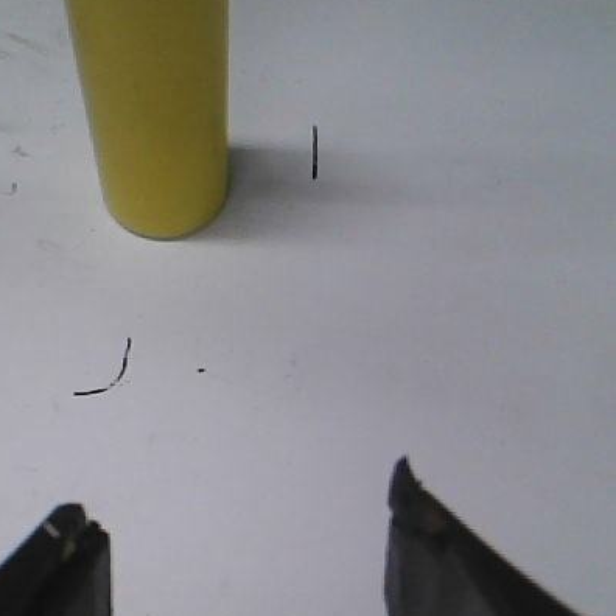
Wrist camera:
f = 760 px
1. In the wrist camera, up or down from the end effector centerline, how far is the cup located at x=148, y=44?
[A] down by 7.5 centimeters
[B] up by 7.5 centimeters
B
2. Estimate how much forward motion is left before the fingertips draw even with the cup.
[A] 9.3 centimeters
[B] 42.8 centimeters
[C] 19.9 centimeters
[D] 92.0 centimeters
C
3. Need to know: does aligning with the cup require a leftward move of the jaws?
[A] No
[B] Yes
B
